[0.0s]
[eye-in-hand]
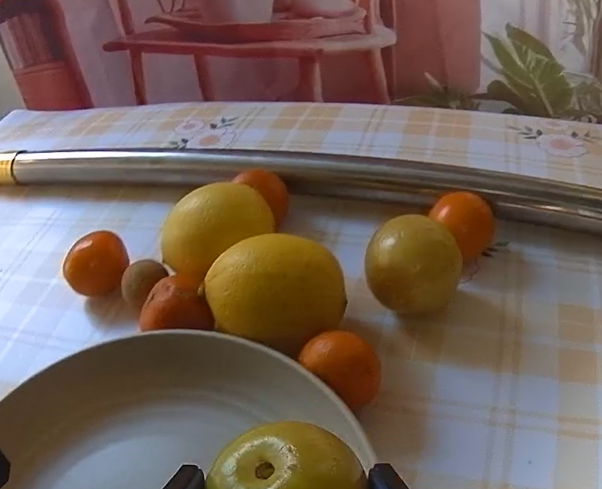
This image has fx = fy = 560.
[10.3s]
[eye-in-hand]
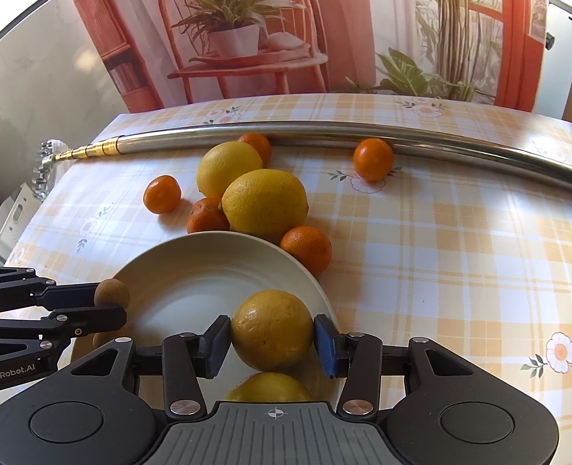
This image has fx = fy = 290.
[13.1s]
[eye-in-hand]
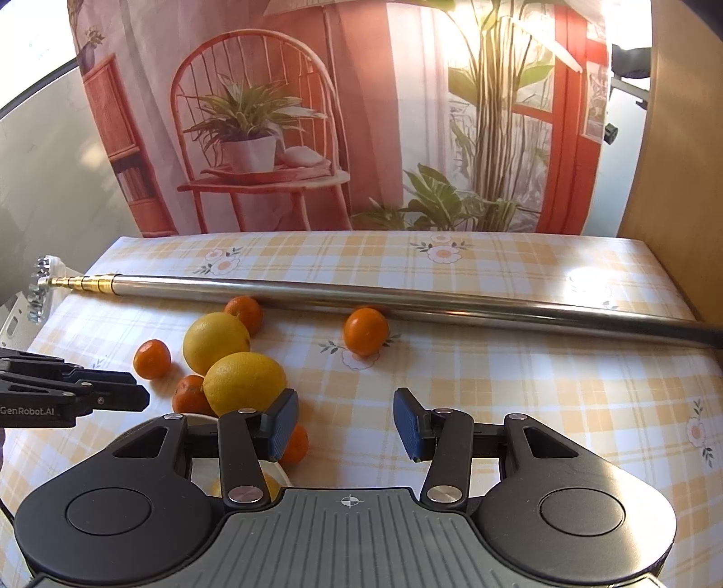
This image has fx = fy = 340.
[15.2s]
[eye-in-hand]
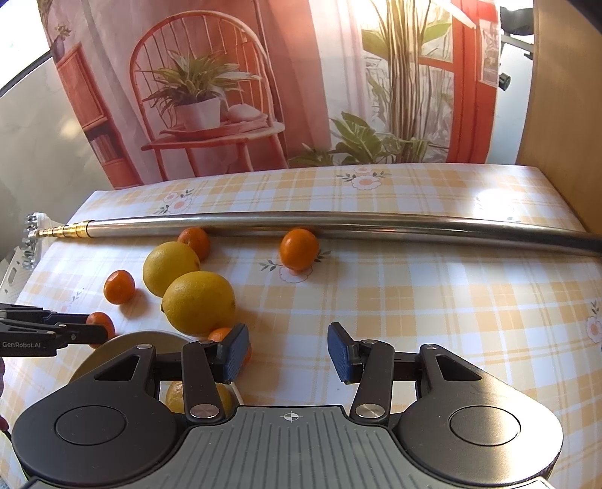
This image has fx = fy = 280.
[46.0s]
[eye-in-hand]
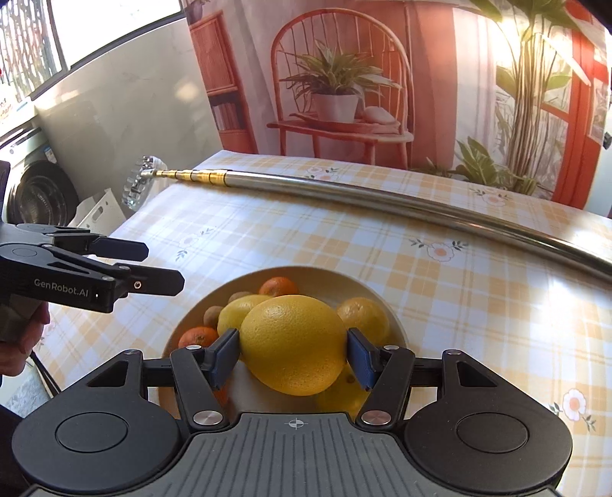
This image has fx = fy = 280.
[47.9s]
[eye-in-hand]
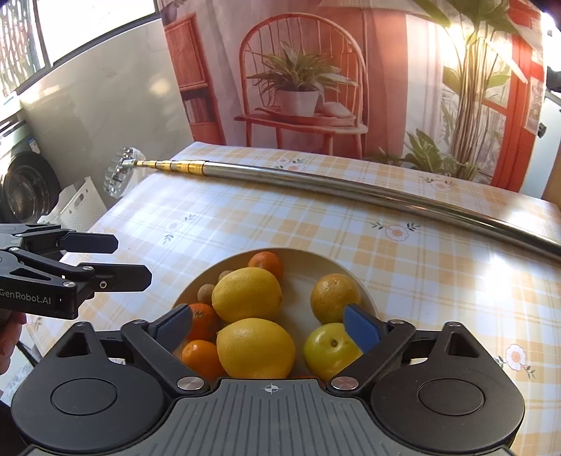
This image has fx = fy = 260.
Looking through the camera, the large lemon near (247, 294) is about 0.215m away.
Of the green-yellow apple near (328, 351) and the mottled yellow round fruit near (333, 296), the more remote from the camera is the mottled yellow round fruit.
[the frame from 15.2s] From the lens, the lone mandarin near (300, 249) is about 0.252m away.
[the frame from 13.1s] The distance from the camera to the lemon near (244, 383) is 0.220m.
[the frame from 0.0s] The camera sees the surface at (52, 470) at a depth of 0.222m.
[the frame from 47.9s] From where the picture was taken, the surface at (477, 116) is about 0.441m away.
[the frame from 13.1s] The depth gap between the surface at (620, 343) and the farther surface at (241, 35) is 0.216m.
